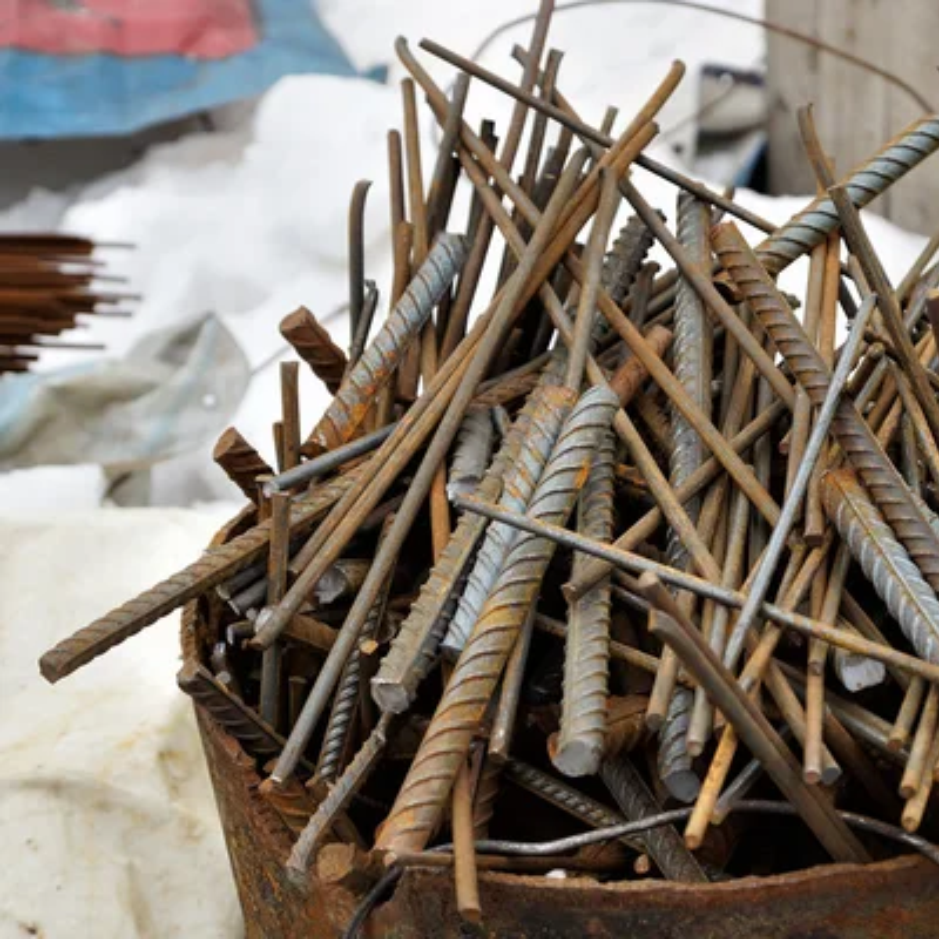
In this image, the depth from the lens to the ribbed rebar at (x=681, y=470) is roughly 143.6 cm.
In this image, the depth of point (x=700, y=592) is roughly 131.8 cm.
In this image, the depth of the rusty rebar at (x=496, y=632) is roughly 133.0 cm.
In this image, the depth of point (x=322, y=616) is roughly 145.1 cm.
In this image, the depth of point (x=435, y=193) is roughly 162.8 cm.
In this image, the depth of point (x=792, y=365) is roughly 140.6 cm.
